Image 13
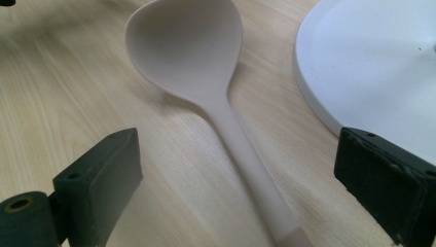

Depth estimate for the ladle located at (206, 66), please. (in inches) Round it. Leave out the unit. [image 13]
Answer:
7
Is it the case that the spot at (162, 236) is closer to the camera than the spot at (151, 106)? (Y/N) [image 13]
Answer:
Y
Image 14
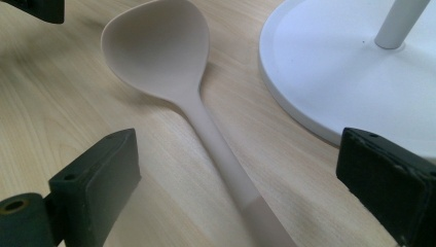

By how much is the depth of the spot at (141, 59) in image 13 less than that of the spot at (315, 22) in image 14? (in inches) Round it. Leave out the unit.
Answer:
2
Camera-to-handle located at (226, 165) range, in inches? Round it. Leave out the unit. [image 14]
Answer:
6
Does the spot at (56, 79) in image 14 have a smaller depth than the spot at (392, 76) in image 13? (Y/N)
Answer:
N
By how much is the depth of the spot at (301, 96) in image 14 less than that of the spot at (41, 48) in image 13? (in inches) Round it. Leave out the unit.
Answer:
3
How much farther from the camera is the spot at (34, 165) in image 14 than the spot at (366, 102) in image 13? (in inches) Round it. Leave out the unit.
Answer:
1
